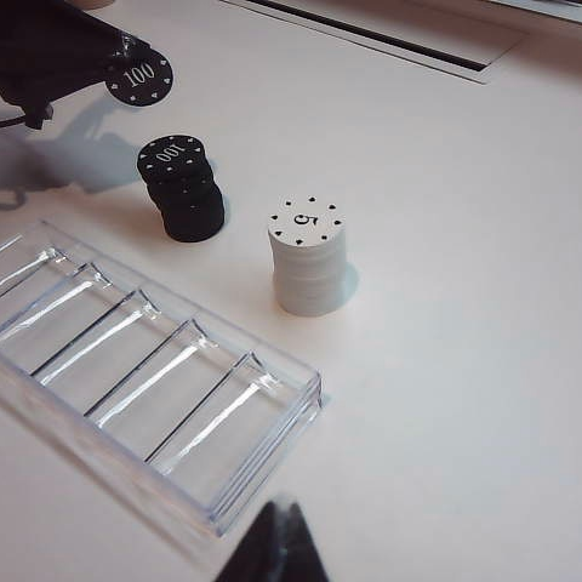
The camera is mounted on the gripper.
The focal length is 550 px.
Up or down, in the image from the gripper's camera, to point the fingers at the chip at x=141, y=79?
up
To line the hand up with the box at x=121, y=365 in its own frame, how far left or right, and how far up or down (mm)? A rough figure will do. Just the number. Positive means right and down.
[-105, 104]
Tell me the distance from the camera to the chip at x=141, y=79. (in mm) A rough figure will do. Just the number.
325
